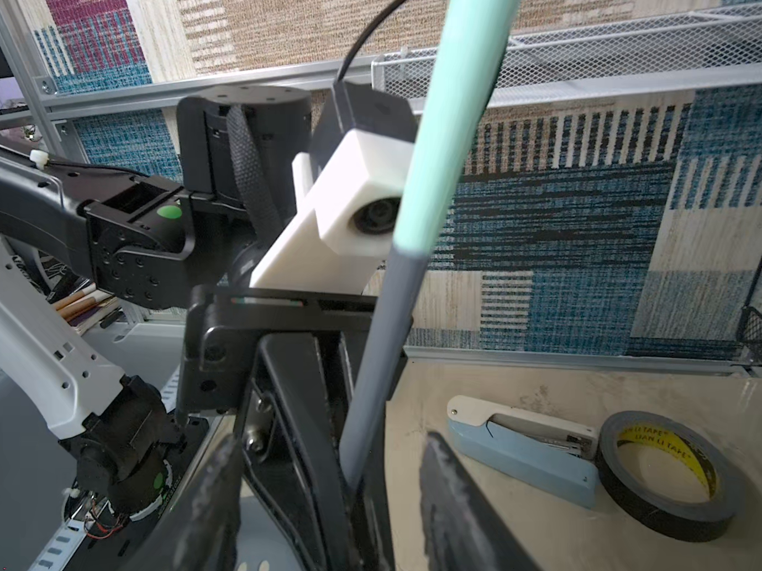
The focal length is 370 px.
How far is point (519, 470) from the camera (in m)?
0.392
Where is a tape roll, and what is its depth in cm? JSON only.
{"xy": [690, 521], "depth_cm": 32.6}
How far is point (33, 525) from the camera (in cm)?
43.9
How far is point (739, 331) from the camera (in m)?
0.400
